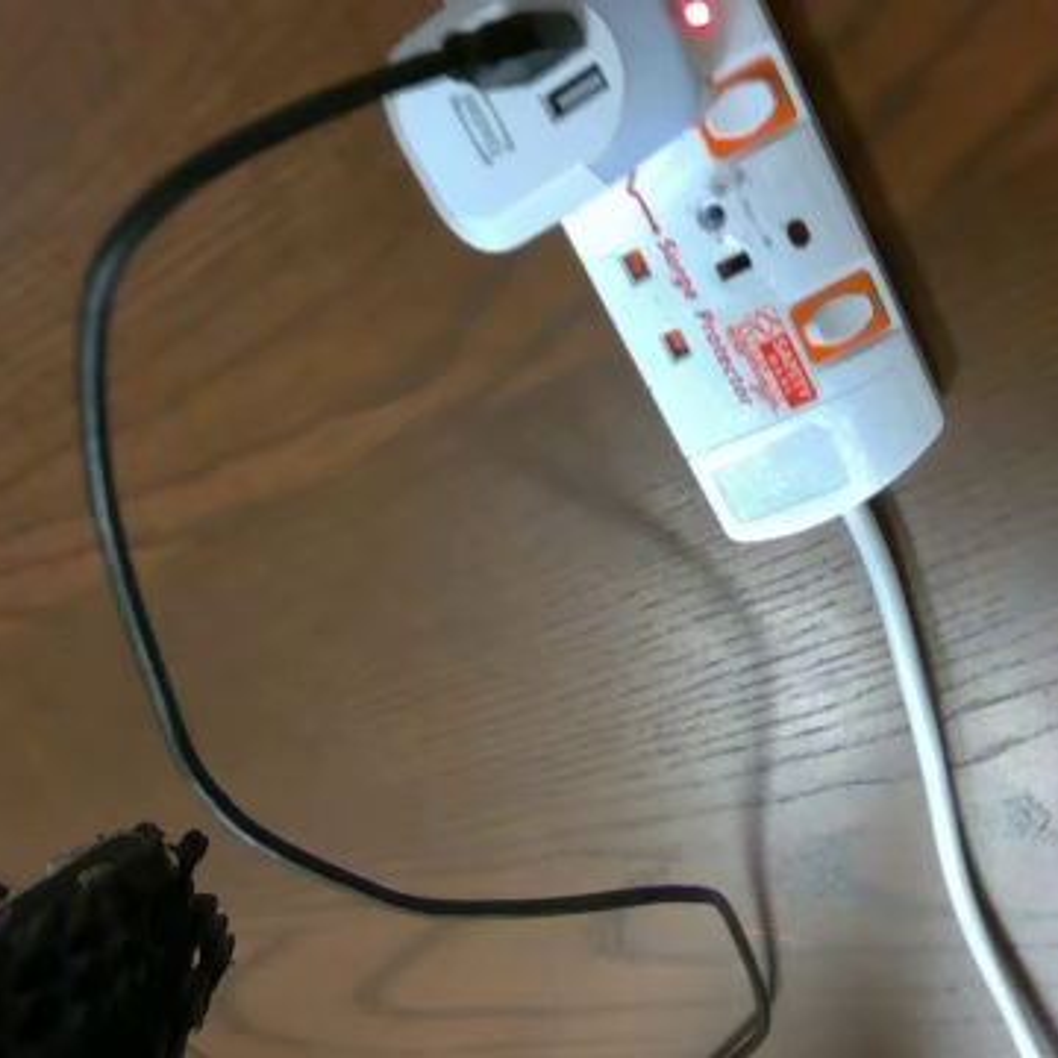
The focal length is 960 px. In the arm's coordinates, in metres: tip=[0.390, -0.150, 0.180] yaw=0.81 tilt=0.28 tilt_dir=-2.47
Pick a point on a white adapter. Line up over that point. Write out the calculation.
White adapter: pixel (656, 148)
Going straight down, the gripper lands at: (810, 424)
Gap right in the picture ~ -0.035 m
Gap up in the picture ~ 0.066 m
Picture right, in the arm's axes = (cos(yaw), sin(yaw)) = (cos(0.81), sin(0.81)) = (0.689, 0.724)
Picture up, in the arm's axes = (-sin(yaw), cos(yaw)) = (-0.724, 0.689)
Move = gap right * picture right + gap up * picture up = -0.035 * (0.689, 0.724) + 0.066 * (-0.724, 0.689) = (-0.072, 0.020) m
Target = tip + move = (0.390, -0.150) + (-0.072, 0.020) = (0.318, -0.130) m
Length of the move = sqrt((-0.072)**2 + 0.020**2) = 0.075 m
Already lined up (within 0.02 m)? 0.075 >= 0.02, so no
